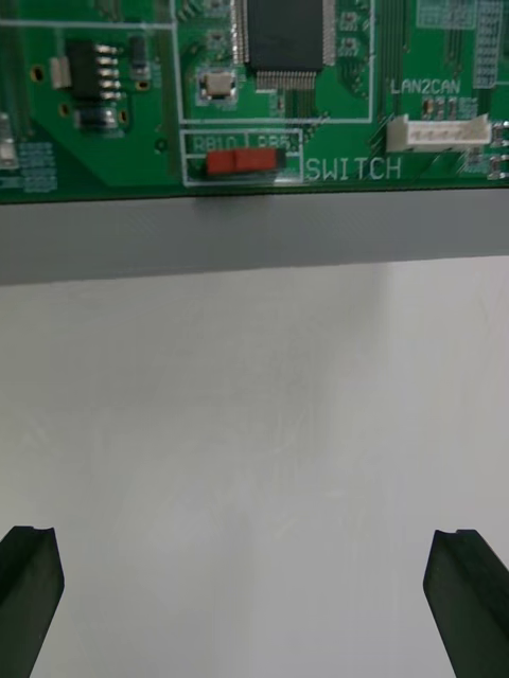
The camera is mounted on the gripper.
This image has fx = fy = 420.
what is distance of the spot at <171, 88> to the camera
Around 5.2 centimetres
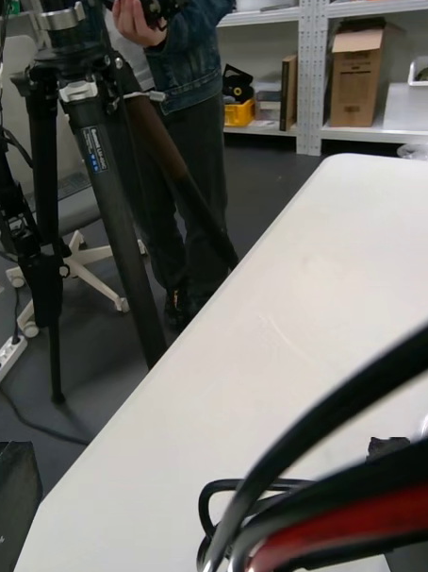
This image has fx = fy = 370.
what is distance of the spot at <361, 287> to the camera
Around 46.6 centimetres
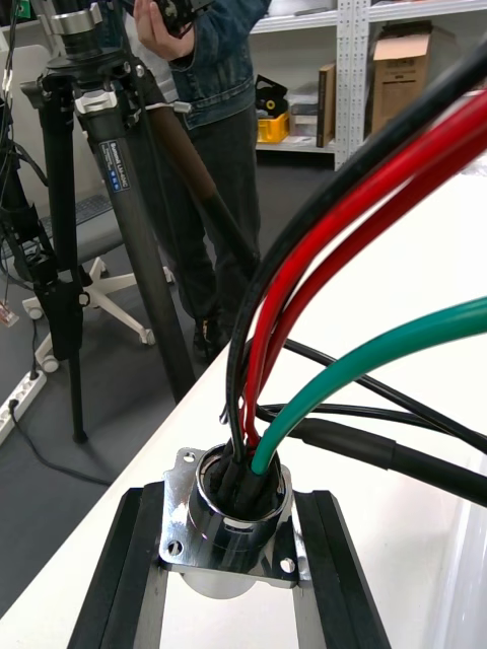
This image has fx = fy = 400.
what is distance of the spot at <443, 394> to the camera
Around 37.0 centimetres
